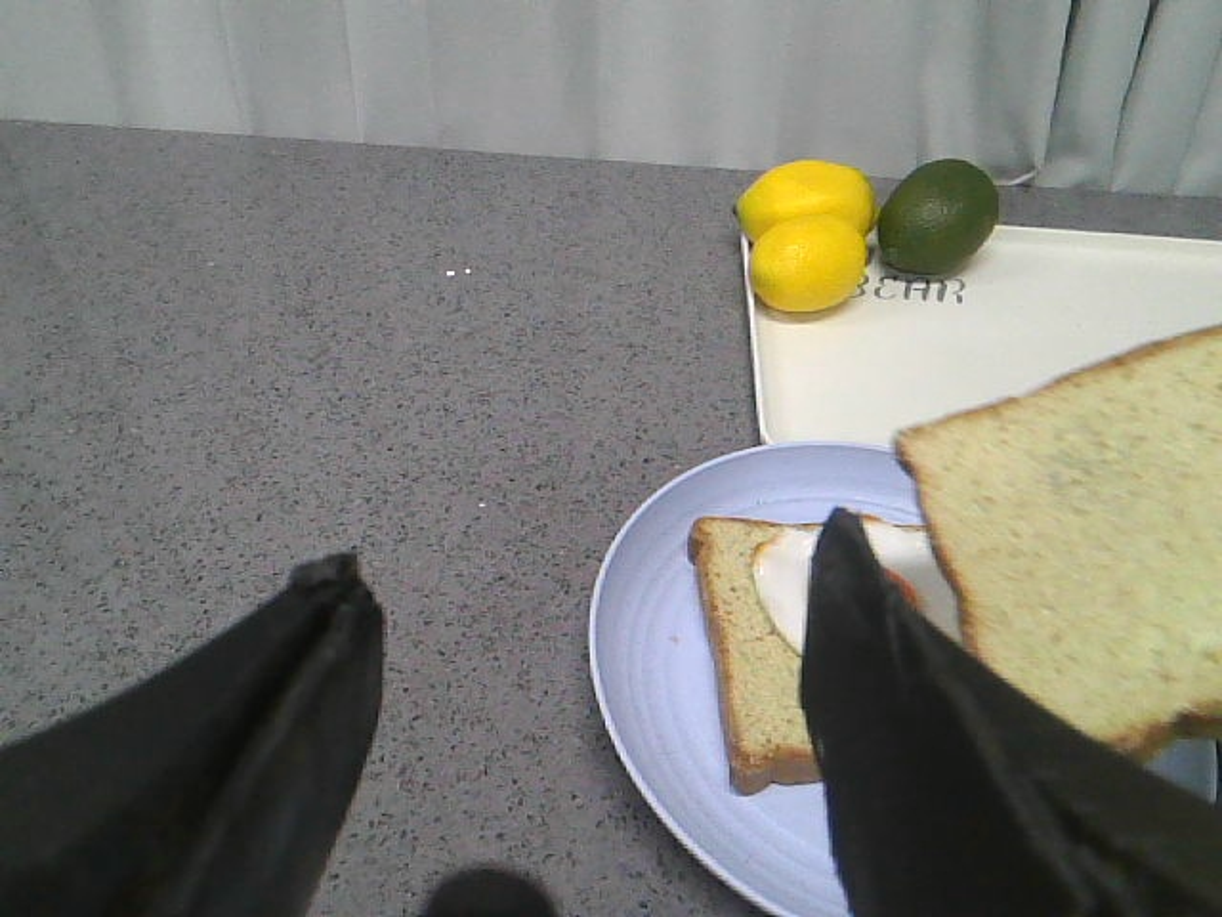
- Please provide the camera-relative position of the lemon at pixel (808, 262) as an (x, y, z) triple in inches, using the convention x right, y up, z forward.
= (4.4, 3.5, 21.2)
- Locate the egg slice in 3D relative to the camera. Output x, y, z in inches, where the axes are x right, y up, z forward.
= (4.7, -2.1, 15.2)
